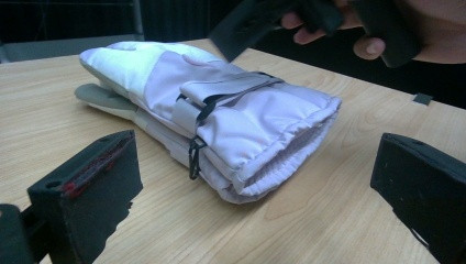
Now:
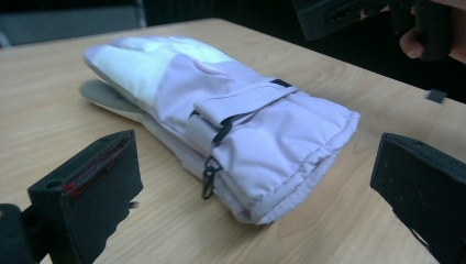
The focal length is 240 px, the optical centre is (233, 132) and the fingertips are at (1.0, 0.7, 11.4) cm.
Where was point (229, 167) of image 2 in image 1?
[212, 142]
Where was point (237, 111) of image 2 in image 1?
[220, 91]
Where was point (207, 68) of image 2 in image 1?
[194, 61]
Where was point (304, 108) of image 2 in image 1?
[287, 92]
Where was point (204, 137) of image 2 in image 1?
[189, 117]
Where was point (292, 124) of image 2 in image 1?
[274, 104]
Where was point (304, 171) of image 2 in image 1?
[284, 139]
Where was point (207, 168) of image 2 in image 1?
[191, 146]
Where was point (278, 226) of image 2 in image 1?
[266, 209]
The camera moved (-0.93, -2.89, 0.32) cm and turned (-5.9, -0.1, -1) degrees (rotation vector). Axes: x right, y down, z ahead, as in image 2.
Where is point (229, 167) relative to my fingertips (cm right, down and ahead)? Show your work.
In image 1: (212, 142)
Lens distortion: small
Corrected for the turn = (212, 142) rotated by (5.9, 0.1, 1) degrees = (212, 117)
Parallax in y = 117 - 167 = -50 px
Pixels from centre = 117 - 132 = -15 px
Depth = (focal length × move down - pixels from centre × move ahead) / parallax = (240 × (-2.89) - (-15) × 0.32) / (-50) = (-693.6 - (-4.8)) / (-50) = -688.8 / (-50) = 13.8 cm
Right of the camera = (x - centre x) × depth / focal length = (229 - 233) × 13.8 / 240 = -0.2 cm
Down from the camera = (y - centre y) × depth / focal length = (167 - 132) × 13.8 / 240 = 2.0 cm
Offset = (right, down, depth) - fingertips = (-0.2, 2.0, 13.8) - (1.0, 0.7, 11.4) = (-1.2, 1.3, 2.4) cm
Would the fingertips close on that exact spot? no
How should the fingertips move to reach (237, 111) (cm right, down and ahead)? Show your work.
In image 1: (220, 91)
Lens distortion: small
Corrected for the turn = (220, 91) rotated by (5.9, 0.1, 1) degrees = (221, 65)
Parallax in y = 65 - 111 = -46 px
Pixels from centre = 65 - 132 = -67 px
Depth = (focal length × move down - pixels from centre × move ahead) / parallax = (240 × (-2.89) - (-67) × 0.32) / (-46) = (-693.6 - (-21.44)) / (-46) = -672.16 / (-46) = 14.6 cm
Right of the camera = (x - centre x) × depth / focal length = (237 - 233) × 14.6 / 240 = 0.2 cm
Down from the camera = (y - centre y) × depth / focal length = (111 - 132) × 14.6 / 240 = -1.3 cm
Offset = (right, down, depth) - fingertips = (0.2, -1.3, 14.6) - (1.0, 0.7, 11.4) = (-0.8, -2.0, 3.2) cm
Would the fingertips close on that exact spot? no
